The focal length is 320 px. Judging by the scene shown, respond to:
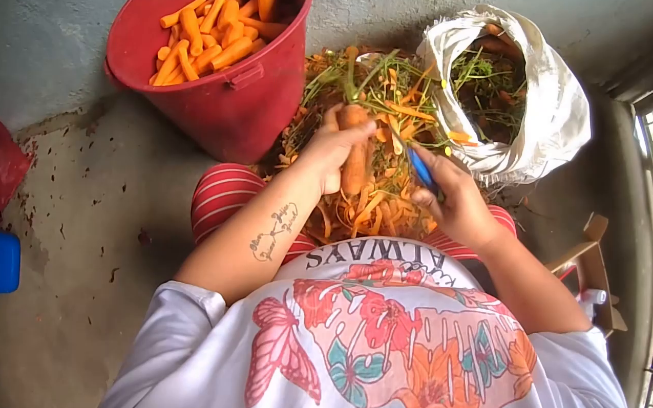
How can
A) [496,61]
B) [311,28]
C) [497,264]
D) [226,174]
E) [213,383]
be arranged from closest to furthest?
1. [213,383]
2. [497,264]
3. [226,174]
4. [496,61]
5. [311,28]

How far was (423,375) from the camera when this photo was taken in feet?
0.67

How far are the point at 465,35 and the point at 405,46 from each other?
36.4cm

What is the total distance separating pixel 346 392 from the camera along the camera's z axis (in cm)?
19.8

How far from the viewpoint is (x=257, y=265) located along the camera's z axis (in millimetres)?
356

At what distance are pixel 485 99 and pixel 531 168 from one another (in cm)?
21.2

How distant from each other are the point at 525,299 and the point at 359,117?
334 mm

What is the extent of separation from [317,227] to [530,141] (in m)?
0.57

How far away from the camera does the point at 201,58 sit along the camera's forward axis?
61.4 cm

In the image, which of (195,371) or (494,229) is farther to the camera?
(494,229)

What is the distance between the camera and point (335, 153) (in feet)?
1.31

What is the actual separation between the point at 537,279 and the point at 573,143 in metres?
0.49

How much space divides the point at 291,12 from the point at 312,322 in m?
0.66

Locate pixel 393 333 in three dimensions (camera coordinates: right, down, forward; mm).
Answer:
(55, 107, 240)

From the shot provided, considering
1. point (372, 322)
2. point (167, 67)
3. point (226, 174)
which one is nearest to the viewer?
point (372, 322)

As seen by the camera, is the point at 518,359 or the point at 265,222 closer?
the point at 518,359

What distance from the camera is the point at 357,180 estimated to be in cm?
41.9

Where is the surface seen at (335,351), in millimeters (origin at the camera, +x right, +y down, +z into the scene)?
(6, 115, 226)

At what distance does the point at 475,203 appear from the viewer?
0.35m

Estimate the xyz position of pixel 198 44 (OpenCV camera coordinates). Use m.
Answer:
(-0.298, -0.363, 0.612)

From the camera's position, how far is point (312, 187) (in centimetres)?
39.8

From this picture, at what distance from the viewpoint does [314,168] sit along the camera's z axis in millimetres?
392

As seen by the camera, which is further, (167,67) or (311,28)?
(311,28)
